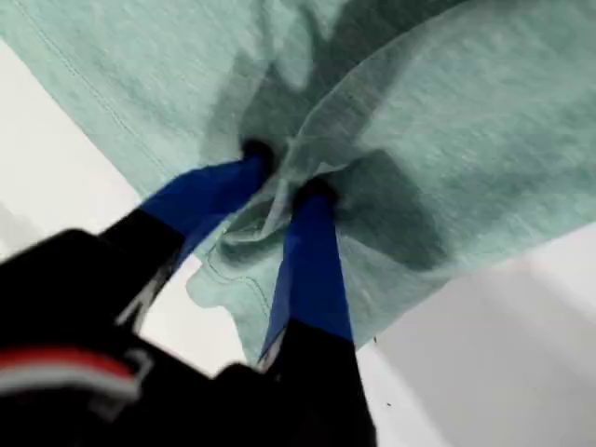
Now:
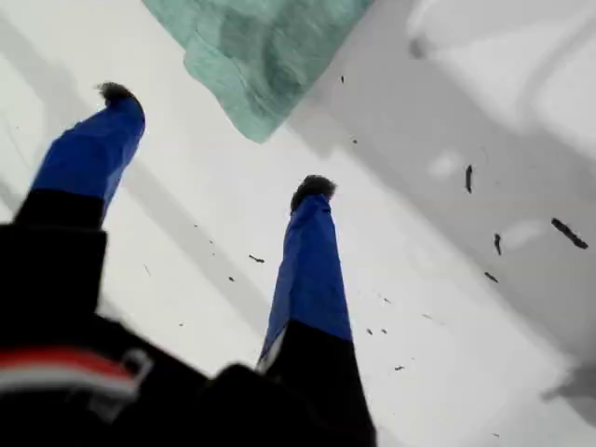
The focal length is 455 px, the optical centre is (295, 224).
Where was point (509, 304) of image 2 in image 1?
out of view
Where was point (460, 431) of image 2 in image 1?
out of view
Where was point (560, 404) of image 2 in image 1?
out of view
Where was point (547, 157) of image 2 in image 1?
out of view
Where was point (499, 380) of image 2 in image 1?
out of view
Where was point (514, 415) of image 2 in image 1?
out of view
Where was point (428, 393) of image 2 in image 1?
out of view
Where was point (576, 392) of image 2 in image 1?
out of view
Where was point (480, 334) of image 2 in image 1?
out of view
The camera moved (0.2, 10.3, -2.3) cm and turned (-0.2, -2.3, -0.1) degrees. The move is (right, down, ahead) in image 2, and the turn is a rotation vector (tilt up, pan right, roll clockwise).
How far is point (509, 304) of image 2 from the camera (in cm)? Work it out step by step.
Match in image 1: out of view, so can't triangulate
Depth by eye ≈ 18.3 cm
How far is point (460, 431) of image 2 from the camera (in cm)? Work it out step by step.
Match in image 1: out of view, so can't triangulate
Depth by eye ≈ 23.6 cm
